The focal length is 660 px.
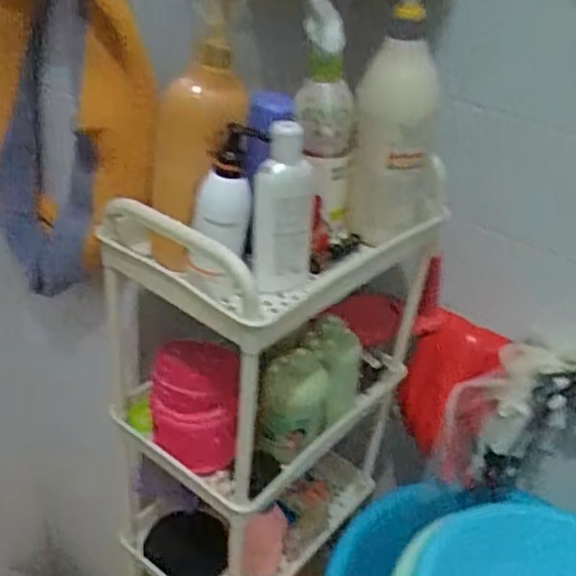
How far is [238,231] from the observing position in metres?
0.592

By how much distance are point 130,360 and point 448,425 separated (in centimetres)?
44.4

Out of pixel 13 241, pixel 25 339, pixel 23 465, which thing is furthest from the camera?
pixel 23 465

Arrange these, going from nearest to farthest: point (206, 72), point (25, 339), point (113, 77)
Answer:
point (206, 72)
point (113, 77)
point (25, 339)

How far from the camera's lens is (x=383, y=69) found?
0.581m

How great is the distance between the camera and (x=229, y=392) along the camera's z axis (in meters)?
0.683

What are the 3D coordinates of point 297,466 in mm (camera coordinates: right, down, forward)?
(10, 196, 726)

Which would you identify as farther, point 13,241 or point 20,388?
point 20,388

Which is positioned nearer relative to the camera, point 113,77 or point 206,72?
point 206,72

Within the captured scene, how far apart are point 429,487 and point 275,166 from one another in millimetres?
571

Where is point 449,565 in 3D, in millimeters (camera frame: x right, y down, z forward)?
(202, 347, 824)

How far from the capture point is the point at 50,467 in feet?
3.566

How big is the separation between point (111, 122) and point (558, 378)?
1.965ft

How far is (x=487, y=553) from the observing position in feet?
2.772

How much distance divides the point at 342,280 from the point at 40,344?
1.606 feet

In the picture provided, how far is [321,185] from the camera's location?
66.2 cm

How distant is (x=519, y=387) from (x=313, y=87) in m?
0.464

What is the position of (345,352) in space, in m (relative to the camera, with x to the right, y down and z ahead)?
(0.065, 0.073, 0.755)

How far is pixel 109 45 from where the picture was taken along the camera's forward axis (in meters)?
0.578

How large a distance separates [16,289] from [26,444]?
0.296 metres

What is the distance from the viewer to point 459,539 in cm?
84.5

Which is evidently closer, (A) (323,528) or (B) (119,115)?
(B) (119,115)

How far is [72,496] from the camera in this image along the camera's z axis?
110.3 cm
